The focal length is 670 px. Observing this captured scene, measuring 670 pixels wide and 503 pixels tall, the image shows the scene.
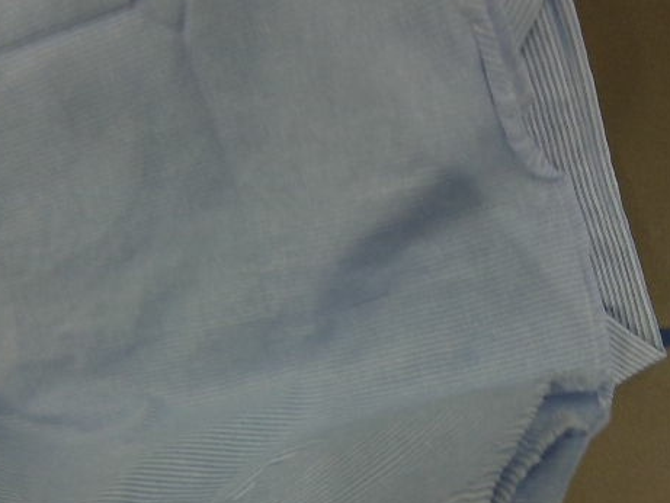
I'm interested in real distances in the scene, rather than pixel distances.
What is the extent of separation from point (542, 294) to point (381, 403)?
87mm

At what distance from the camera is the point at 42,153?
0.311m

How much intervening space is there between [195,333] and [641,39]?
9.03 inches

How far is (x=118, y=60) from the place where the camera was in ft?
0.957

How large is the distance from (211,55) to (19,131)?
10.0 cm

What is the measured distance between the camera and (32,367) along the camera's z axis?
0.349 m

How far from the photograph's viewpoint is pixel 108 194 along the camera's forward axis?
311 millimetres

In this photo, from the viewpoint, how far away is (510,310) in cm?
29.5

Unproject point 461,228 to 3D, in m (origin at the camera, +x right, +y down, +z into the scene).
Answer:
(0.055, -0.010, 0.293)

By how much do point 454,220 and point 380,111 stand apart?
0.057m

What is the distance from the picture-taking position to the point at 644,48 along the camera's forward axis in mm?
258

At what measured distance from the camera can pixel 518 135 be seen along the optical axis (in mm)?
273

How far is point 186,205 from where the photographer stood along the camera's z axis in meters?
0.307

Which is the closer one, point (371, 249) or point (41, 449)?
point (371, 249)

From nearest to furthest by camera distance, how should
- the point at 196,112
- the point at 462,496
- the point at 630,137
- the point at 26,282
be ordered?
the point at 462,496 < the point at 630,137 < the point at 196,112 < the point at 26,282

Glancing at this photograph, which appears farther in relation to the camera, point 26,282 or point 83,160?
point 26,282

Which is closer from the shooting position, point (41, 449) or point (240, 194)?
point (240, 194)

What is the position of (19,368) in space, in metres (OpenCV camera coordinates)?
(-0.166, 0.062, 0.351)

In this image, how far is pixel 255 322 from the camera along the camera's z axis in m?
0.316

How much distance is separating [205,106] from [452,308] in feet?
0.459

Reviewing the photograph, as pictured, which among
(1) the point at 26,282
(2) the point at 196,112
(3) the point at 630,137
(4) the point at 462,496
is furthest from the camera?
(1) the point at 26,282

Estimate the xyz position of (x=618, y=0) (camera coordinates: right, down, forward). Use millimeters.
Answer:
(105, -93, 254)

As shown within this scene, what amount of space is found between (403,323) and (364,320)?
0.018 metres
